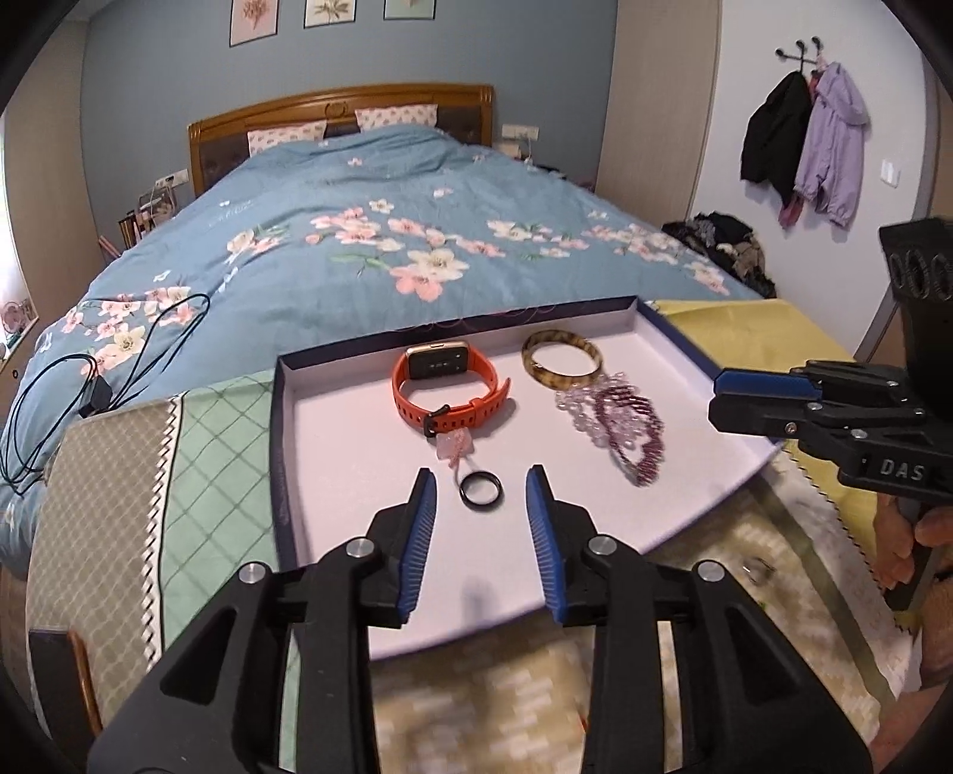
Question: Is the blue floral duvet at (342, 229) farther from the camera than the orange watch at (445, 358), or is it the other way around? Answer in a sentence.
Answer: Depth comparison of the blue floral duvet at (342, 229) and the orange watch at (445, 358): the farther is the blue floral duvet.

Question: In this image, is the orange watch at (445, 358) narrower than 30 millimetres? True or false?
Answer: false

